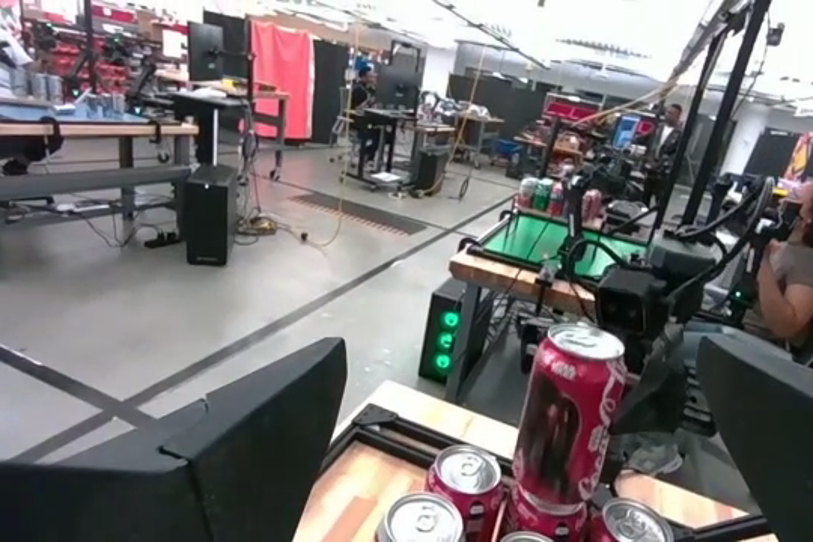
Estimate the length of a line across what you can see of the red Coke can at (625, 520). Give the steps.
True size: about 5.8 cm
Opposite edges: (592, 520), (664, 520)
Apparent size = 664 - 592 = 72 px
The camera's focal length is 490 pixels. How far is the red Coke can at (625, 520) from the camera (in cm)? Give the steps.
Distance from the camera = focal length * true size / apparent size = 490 * 5.8 / 72 = 39.5 cm
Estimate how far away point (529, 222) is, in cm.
223.8
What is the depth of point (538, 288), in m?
1.751
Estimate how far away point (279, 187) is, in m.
5.370
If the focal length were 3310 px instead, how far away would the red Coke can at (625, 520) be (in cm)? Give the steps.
Distance from the camera = focal length * true size / apparent size = 3310 * 5.8 / 72 = 266.6 cm
